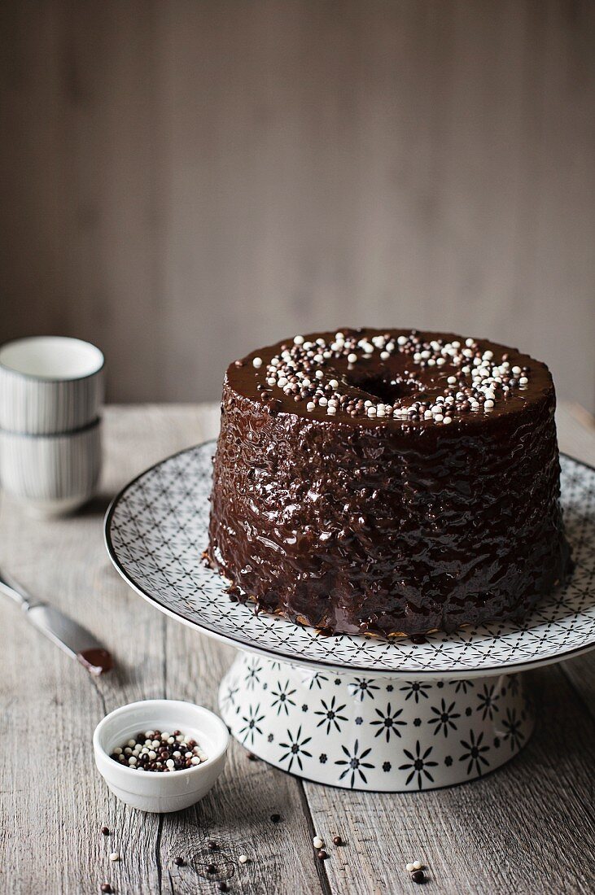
Estimate, in the real 3D scene, the distance from the chocolate cake at pixel [388, 482] to the small white bowl at pixel [154, 781].
A) 0.369 metres B) 0.651 metres C) 0.119 metres D) 0.209 metres

D)

Which of the small white bowl at pixel [154, 781] and the spot at [591, 547] is at the greater distance from the camera?
A) the spot at [591, 547] B) the small white bowl at pixel [154, 781]

A)

How far from the spot at [72, 480] is the patterned cake stand base at pixel [375, 725]?
A) 0.248 metres B) 0.604 metres C) 0.387 metres

C)

How far away does the patterned cake stand base at pixel [375, 725] sit from the point where this was shot?
A) 0.440 metres B) 0.863 metres

B)

